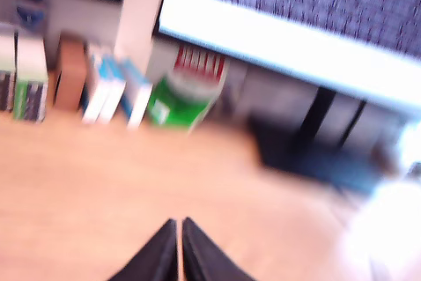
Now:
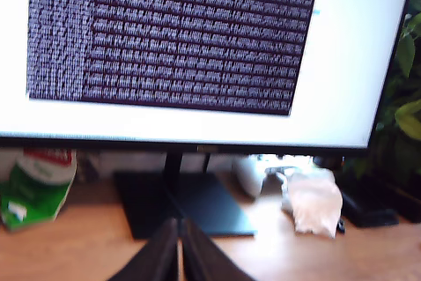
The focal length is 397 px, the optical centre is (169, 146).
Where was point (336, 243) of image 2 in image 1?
out of view
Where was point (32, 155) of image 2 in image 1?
[182, 68]
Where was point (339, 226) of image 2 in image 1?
out of view
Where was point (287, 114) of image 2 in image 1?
out of view
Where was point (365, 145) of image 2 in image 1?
out of view
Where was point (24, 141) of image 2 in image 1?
[188, 38]
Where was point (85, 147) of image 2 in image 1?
[243, 59]
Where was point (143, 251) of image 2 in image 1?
on the gripper
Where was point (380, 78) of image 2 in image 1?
out of view
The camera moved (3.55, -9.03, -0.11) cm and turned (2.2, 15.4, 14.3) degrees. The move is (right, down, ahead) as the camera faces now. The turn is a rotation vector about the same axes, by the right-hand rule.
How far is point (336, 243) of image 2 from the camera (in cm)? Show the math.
In image 1: out of view, so can't triangulate
Depth ≈ 59.1 cm
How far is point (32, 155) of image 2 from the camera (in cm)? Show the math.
In image 1: (182, 68)
Lens distortion: small
Without the rotation = (182, 68) rotated by (-2.2, -15.4, -14.3) degrees = (56, 94)
Parallax in y = 94 - 155 = -61 px
Pixels from centre = 94 - 146 = -52 px
Depth = (focal length · move down - pixels from centre · move ahead) / parallax = (397 · (-9.03) - (-52) · (-0.11)) / (-61) = (-3584.91 - 5.72) / (-61) = -3590.63 / (-61) = 58.9 cm
